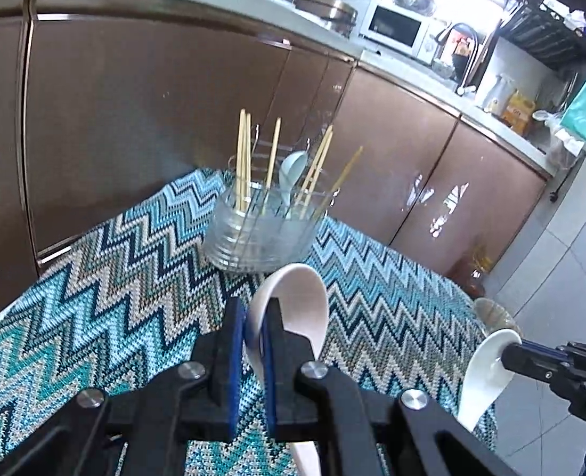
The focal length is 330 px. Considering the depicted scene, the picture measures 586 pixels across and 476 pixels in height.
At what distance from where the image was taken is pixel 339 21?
133.7 centimetres

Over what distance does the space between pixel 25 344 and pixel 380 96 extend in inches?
50.02

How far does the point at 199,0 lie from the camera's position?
333mm

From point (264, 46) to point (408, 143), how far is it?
31.78 inches

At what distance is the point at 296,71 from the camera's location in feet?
2.396

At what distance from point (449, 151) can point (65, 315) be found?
4.126ft

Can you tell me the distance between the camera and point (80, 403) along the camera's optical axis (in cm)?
5.9

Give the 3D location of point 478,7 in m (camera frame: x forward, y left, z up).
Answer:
(1.190, -1.024, 1.162)

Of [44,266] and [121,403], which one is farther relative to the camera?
[44,266]

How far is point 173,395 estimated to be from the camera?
6.8 cm

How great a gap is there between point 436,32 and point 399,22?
0.205m

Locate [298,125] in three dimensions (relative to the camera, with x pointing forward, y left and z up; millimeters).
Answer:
(951, -20, 339)

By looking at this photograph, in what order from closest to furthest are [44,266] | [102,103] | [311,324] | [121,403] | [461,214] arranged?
[121,403] < [311,324] < [102,103] < [44,266] < [461,214]

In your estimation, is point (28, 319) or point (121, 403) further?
point (28, 319)

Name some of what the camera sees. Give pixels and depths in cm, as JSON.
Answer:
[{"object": "pinkish spoon", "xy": [300, 303], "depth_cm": 13.4}]

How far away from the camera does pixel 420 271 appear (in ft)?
1.971

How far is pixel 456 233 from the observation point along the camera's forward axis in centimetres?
123.1

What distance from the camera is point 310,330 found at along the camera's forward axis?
0.452 ft
